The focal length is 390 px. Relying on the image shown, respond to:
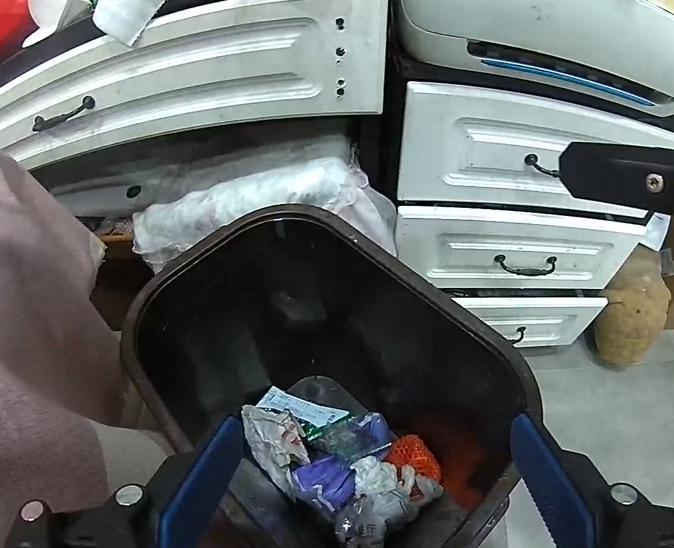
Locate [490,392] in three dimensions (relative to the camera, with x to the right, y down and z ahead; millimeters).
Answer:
(116, 89, 265)

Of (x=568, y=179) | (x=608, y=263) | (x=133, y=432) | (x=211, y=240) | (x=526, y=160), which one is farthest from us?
(x=608, y=263)

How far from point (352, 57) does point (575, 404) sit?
31.99 inches

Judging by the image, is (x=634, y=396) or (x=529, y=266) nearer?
(x=529, y=266)

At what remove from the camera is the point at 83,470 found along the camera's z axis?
104 millimetres

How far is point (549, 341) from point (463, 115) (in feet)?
1.78

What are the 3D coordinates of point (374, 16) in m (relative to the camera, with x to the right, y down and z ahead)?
(0.028, -0.252, 0.312)

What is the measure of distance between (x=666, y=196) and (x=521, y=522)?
773 millimetres

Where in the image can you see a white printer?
[551,24]

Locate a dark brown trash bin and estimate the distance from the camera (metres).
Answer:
(314, 217), 0.333 metres

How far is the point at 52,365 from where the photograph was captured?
0.13 metres

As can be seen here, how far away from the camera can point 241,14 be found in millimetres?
307

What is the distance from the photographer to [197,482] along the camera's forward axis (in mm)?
80

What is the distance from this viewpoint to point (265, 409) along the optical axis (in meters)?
0.48

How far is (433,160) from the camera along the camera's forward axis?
45.5 centimetres

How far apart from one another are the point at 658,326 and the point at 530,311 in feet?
1.23

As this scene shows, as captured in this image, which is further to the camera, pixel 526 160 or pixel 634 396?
pixel 634 396

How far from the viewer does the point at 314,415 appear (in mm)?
458

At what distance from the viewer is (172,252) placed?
52.4 centimetres
